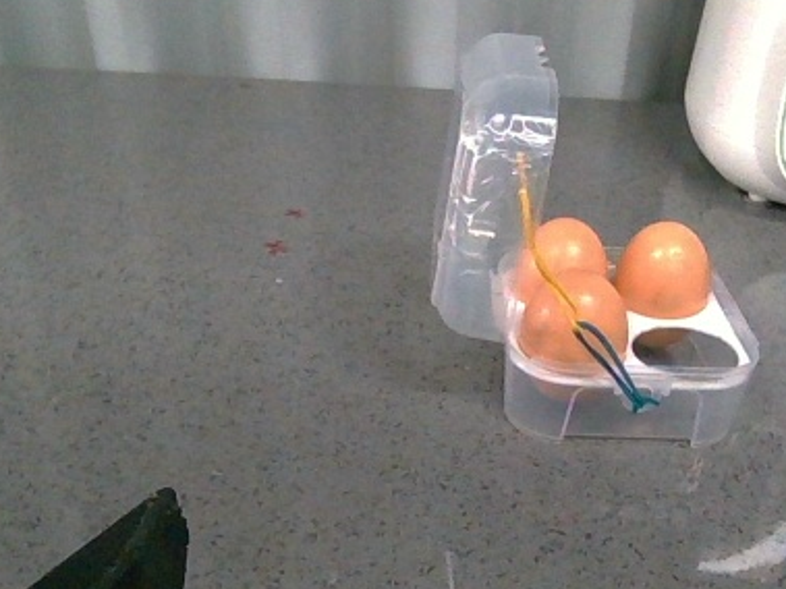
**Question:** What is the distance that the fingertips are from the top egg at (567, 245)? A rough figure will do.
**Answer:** The separation between the fingertips and the top egg at (567, 245) measures 25 cm.

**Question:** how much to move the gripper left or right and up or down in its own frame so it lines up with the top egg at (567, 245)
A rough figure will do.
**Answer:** To center the top egg at (567, 245) on the tool axis, the gripper moves 4 cm right and 7 cm down.

